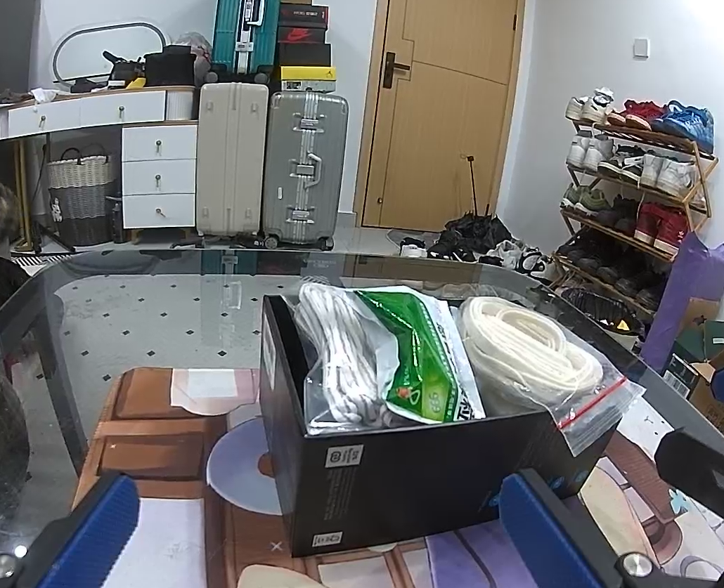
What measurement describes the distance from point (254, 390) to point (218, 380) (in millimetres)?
27

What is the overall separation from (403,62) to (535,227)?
120.8 centimetres

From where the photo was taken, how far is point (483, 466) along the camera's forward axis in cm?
17.1

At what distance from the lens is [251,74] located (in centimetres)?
169.7

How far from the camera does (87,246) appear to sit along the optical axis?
1.773 m

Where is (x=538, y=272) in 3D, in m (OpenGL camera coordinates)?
(0.857, 0.123, -1.984)

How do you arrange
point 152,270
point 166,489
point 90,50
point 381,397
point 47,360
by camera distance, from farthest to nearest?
point 90,50, point 152,270, point 47,360, point 166,489, point 381,397

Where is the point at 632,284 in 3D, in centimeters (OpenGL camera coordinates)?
(105.1, 7.0, -144.4)

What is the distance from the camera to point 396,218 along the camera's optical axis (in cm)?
258.8

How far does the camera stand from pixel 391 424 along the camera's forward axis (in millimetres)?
161

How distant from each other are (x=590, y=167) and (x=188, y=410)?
1804 mm

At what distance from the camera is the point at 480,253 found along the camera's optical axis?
214.9 centimetres

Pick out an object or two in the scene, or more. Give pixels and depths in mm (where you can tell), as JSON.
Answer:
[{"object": "black box", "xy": [413, 476], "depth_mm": 159}, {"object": "door", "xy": [441, 76], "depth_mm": 2291}, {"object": "drawer desk", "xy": [158, 161], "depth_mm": 1698}, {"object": "round glass table", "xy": [154, 310]}, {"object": "shoe rack", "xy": [632, 190]}, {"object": "zip bag", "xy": [526, 353], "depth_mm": 203}]

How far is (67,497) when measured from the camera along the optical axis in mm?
162

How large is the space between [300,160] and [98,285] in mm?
1525

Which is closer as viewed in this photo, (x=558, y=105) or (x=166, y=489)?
(x=166, y=489)

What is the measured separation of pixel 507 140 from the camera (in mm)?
2545
